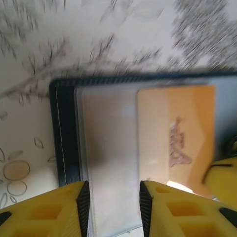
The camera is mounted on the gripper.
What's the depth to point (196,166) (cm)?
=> 14.2
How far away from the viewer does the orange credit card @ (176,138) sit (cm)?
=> 13.3
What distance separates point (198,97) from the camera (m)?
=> 0.135
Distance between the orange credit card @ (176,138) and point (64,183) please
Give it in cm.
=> 7.8
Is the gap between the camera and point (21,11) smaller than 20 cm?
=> Yes
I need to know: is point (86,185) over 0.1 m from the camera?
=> No
